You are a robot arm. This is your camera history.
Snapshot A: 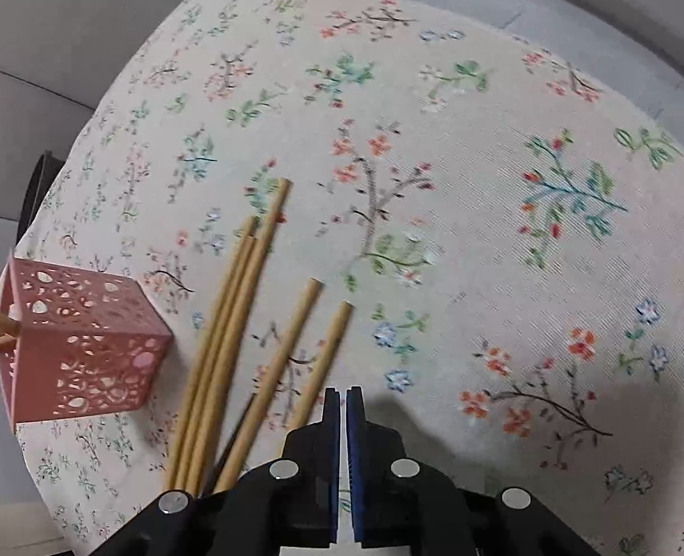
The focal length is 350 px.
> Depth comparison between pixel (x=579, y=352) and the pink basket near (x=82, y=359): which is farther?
pink basket near (x=82, y=359)
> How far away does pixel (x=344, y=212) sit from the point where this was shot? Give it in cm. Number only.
15.4
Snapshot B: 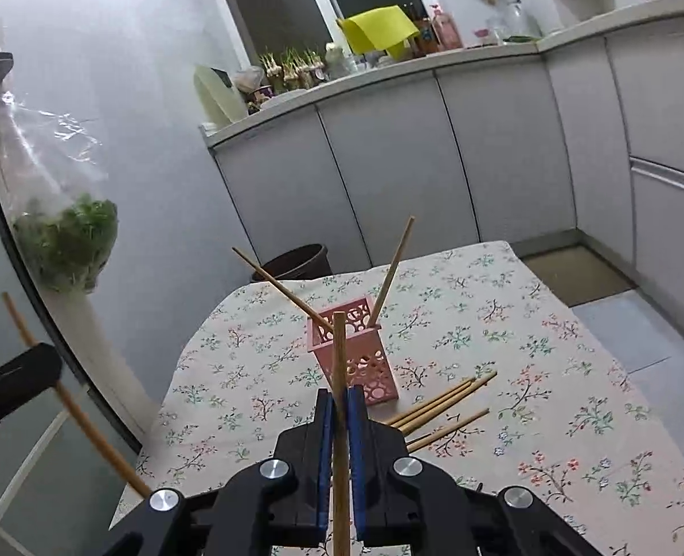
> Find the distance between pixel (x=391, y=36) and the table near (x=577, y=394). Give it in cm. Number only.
137.3
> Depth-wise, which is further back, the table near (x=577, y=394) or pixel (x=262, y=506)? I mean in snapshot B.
table near (x=577, y=394)
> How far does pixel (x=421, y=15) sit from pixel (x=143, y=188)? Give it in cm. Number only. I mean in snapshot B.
157.8
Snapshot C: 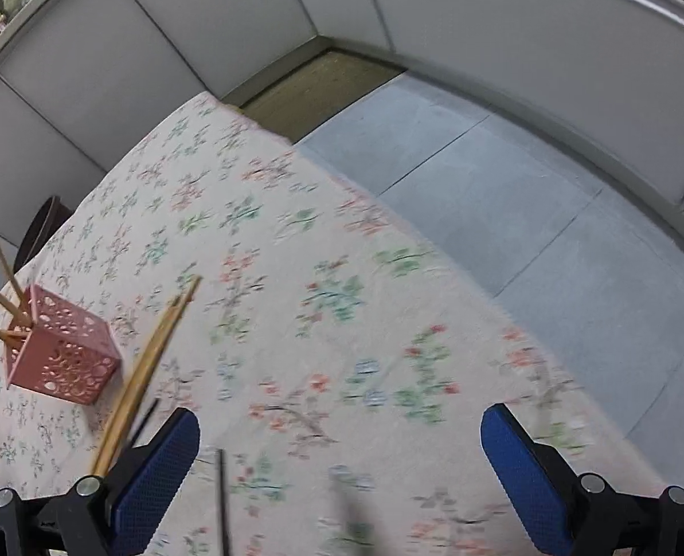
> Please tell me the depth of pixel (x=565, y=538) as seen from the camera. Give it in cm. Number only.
4.8
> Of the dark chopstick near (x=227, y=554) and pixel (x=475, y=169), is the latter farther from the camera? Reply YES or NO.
YES.
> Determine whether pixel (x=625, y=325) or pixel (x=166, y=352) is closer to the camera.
pixel (x=166, y=352)
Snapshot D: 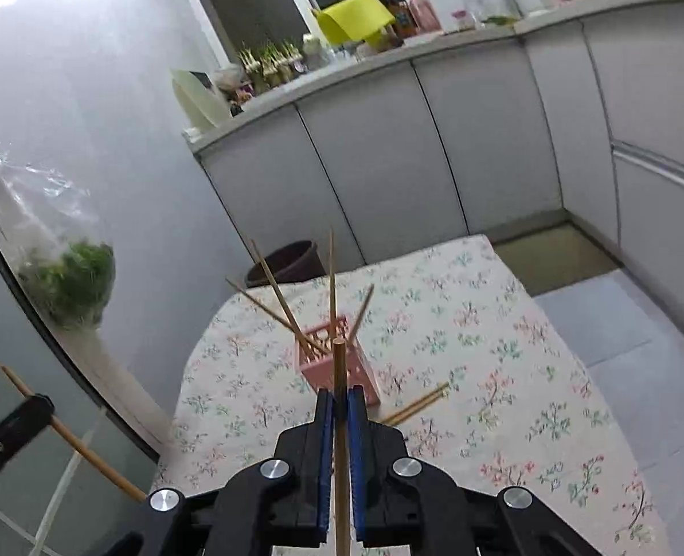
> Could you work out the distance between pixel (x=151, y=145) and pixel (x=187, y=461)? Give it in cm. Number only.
91.3
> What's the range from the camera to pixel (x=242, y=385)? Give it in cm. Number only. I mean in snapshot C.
21.8
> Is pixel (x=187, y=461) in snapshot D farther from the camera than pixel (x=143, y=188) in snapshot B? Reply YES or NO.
NO.
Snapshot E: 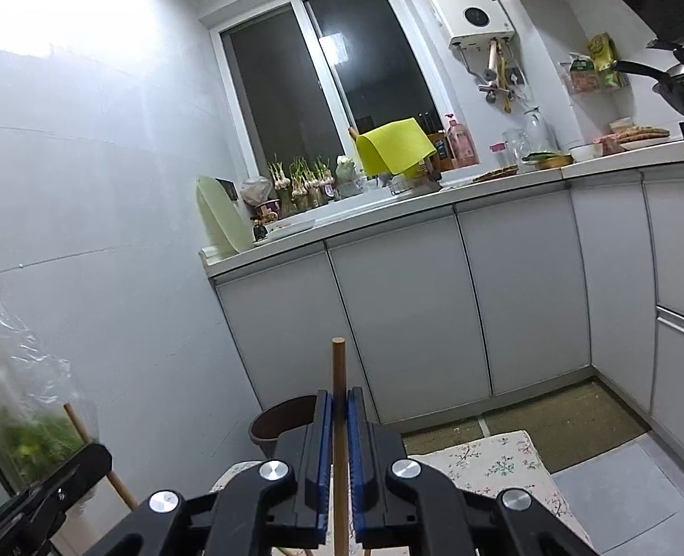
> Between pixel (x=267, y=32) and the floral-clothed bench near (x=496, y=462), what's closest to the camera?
floral-clothed bench near (x=496, y=462)
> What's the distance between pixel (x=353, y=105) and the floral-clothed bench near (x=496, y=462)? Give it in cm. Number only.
168.9
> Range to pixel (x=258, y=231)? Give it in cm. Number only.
155.7
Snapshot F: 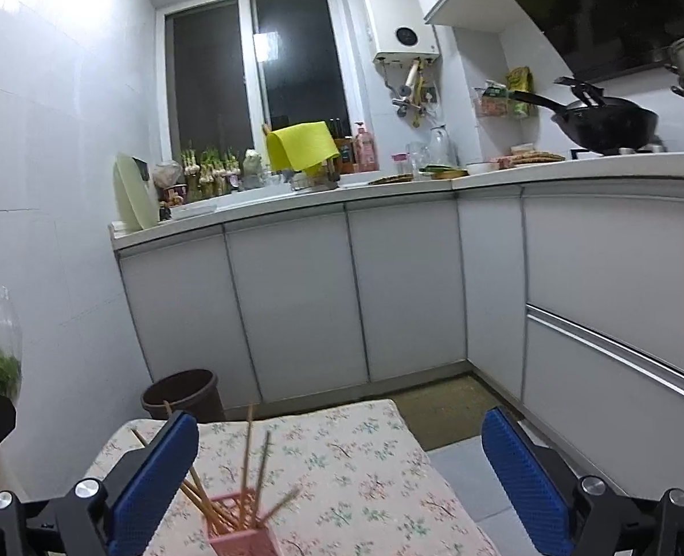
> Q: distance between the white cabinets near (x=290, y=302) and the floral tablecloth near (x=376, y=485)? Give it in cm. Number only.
78.1
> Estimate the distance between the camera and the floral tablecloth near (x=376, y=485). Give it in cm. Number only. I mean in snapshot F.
46.6
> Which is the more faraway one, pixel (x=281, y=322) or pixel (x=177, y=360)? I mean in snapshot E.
pixel (x=281, y=322)
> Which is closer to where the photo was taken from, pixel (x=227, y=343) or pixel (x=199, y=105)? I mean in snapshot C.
pixel (x=227, y=343)
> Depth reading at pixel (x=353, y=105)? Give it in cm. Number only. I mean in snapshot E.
167.0
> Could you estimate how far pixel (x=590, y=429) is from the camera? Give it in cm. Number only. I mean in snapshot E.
81.6
